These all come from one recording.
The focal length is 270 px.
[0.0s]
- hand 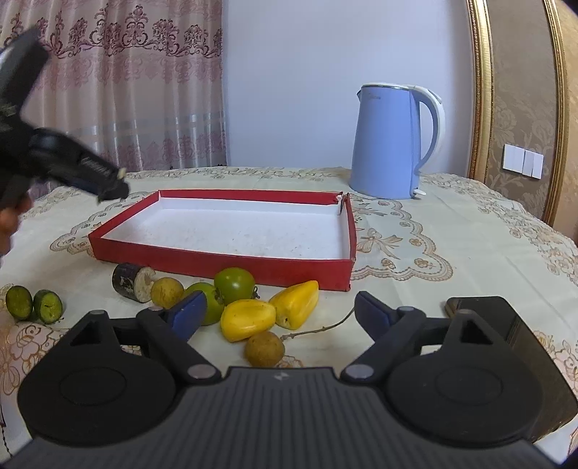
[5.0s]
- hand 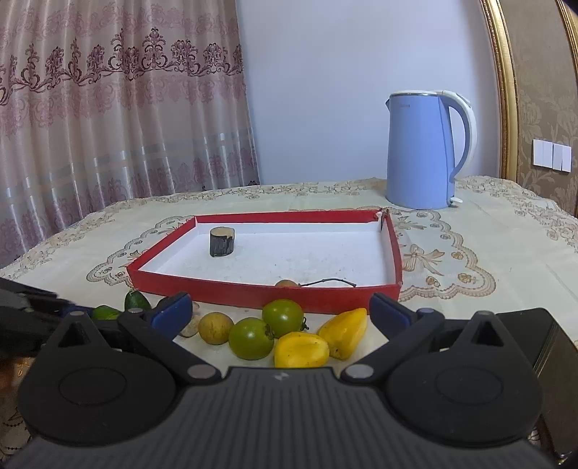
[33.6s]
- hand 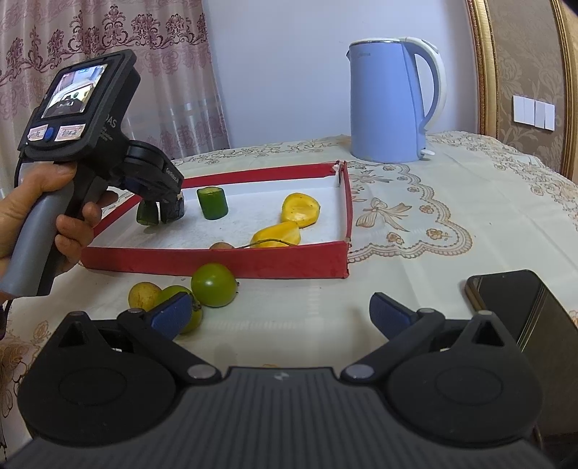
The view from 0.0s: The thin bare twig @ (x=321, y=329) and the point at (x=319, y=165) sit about 116.2 centimeters from each other.
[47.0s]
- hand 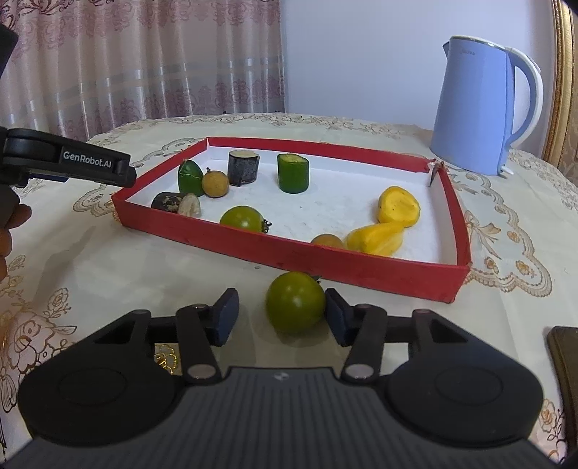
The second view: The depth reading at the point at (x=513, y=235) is 31.9 centimeters.
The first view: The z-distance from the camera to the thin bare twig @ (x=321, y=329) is 20.2 centimeters.
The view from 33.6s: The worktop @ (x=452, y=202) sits 28.7 centimeters from the camera.
